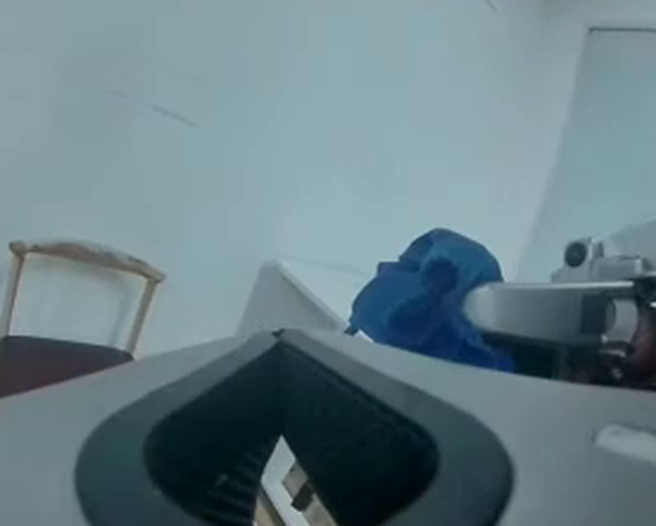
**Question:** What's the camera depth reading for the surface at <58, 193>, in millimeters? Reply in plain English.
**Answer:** The camera is separated from the surface at <58, 193> by 756 mm.

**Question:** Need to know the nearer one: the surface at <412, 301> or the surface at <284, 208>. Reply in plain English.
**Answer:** Between the surface at <284, 208> and the surface at <412, 301>, the nearer to the camera turns out to be the surface at <412, 301>.

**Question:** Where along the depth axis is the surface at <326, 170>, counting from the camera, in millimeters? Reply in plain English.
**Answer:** The surface at <326, 170> lies at roughly 1207 mm from the camera.

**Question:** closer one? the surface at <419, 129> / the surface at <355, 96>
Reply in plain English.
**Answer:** Between the surface at <419, 129> and the surface at <355, 96>, the one more in the foreground is the surface at <355, 96>.

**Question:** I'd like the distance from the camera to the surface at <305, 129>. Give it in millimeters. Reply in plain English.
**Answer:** From where the picture was taken, the surface at <305, 129> is about 1093 mm away.

